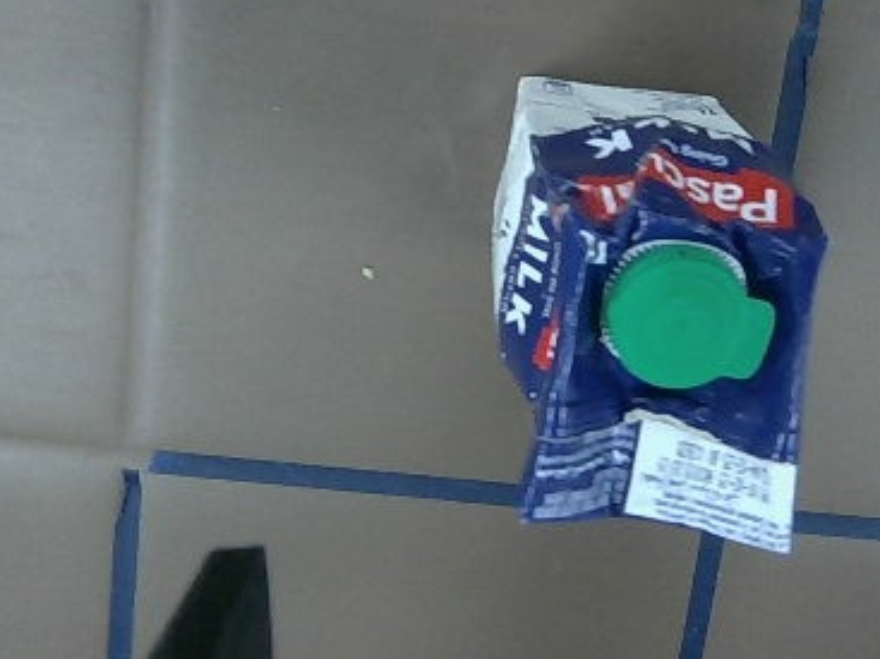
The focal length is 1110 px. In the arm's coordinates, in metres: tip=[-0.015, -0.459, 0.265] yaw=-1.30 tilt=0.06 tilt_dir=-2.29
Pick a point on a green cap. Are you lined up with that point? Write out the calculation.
Green cap: at (686, 324)
Where the gripper would land: (565, 384)
Error right in the picture ≈ 0.026 m
Error up in the picture ≈ 0.012 m
Picture right, in the arm's axes = (cos(yaw), sin(yaw)) = (cos(-1.30), sin(-1.30)) = (0.267, -0.964)
Picture up, in the arm's axes = (-sin(yaw), cos(yaw)) = (0.964, 0.267)
Move = error right · picture right + error up · picture up = 0.026 · (0.267, -0.964) + 0.012 · (0.964, 0.267) = (0.019, -0.022) m
New position = tip + move = (-0.015, -0.459) + (0.019, -0.022) = (0.004, -0.481) m
Length of the move = √(0.019² + (-0.022)²) = 0.029 m
Lined up (within 0.02 m)? 0.029 ≥ 0.02, so no
